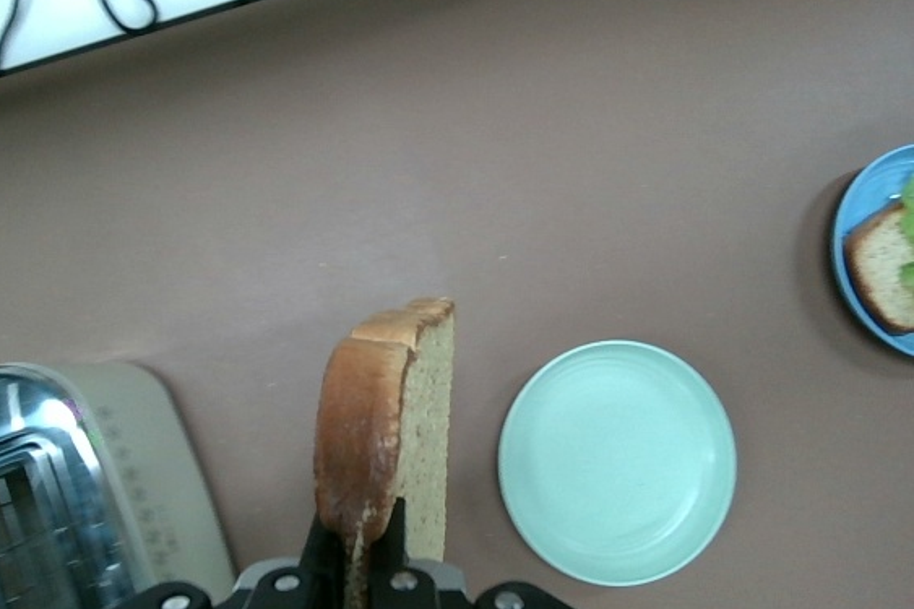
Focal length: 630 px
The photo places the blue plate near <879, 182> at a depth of 56.9 cm.
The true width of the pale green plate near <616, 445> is 20.1 cm.
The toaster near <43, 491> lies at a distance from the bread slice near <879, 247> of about 66.6 cm.
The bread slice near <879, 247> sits 54.8 cm from the camera.
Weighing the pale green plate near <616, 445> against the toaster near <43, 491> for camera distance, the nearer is the toaster.
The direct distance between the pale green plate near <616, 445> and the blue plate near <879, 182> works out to 34.5 cm.
